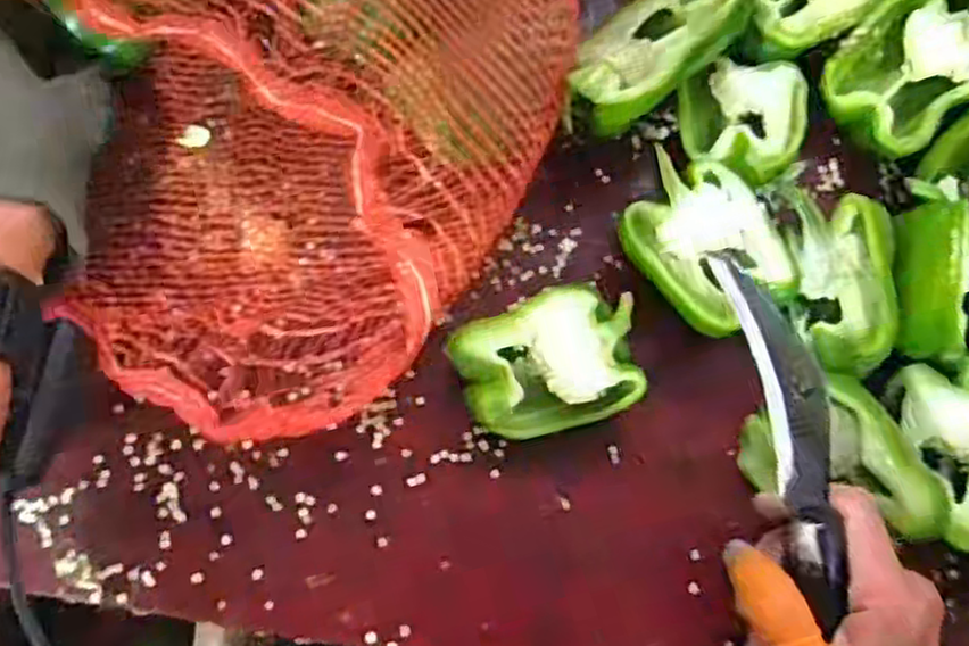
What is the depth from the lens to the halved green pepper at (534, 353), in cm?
40.7
